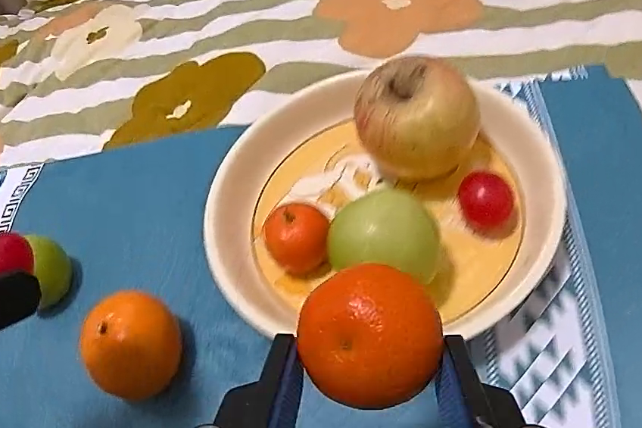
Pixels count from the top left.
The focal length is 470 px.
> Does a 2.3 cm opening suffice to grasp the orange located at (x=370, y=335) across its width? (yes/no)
no
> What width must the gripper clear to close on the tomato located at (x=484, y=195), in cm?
3.0 cm
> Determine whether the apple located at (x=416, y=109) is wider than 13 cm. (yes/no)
no
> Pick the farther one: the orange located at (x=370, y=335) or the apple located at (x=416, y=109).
the apple
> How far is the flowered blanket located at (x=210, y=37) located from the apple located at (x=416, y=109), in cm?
70.3 cm
